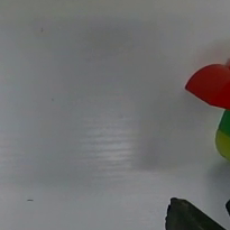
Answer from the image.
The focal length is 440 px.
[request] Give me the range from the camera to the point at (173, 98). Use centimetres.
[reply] It's roughly 26.9 cm from the lens.
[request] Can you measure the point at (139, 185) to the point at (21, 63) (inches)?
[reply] Straight line: 4.3 in.
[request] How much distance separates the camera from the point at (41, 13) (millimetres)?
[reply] Maybe 231 mm.
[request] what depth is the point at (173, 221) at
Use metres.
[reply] The depth is 0.130 m.
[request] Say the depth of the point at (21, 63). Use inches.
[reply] It's about 9.3 in away.
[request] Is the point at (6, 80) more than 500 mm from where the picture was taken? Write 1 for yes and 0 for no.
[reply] 0
